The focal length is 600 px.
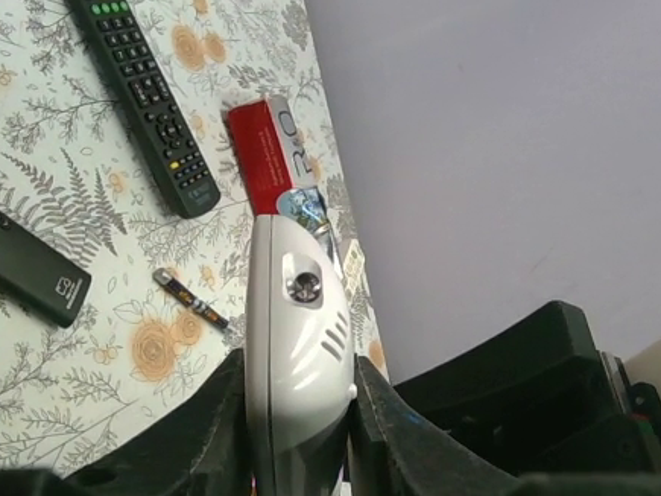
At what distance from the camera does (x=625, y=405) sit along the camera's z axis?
0.171 metres

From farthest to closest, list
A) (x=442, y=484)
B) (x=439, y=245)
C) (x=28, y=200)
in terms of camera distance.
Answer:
(x=439, y=245), (x=28, y=200), (x=442, y=484)

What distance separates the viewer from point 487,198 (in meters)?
0.716

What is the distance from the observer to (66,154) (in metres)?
0.386

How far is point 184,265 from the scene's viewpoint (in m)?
0.465

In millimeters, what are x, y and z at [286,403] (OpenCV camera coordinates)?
(-8, 28, 106)

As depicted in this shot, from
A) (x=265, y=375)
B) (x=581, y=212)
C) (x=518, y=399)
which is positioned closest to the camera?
(x=265, y=375)

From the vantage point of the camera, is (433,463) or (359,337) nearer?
(433,463)

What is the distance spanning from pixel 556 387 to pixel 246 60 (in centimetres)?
50.3

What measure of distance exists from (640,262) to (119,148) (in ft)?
1.781

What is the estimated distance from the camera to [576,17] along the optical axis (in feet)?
2.141

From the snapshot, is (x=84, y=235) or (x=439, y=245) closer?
(x=84, y=235)

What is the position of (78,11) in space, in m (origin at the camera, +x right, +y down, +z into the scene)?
(-0.172, -0.161, 0.410)

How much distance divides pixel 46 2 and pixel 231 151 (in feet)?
0.639

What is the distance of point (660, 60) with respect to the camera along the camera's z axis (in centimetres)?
62.4

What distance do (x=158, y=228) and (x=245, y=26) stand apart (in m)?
0.264

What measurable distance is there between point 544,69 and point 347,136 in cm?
24.4

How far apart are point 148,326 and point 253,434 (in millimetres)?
330

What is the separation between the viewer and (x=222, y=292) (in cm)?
49.8

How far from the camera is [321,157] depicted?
69.7 centimetres

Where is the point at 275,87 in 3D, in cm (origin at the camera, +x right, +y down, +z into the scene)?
(-5.8, -16.7, 63.7)

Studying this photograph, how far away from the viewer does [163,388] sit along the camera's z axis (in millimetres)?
419

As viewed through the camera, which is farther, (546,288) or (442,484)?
(546,288)
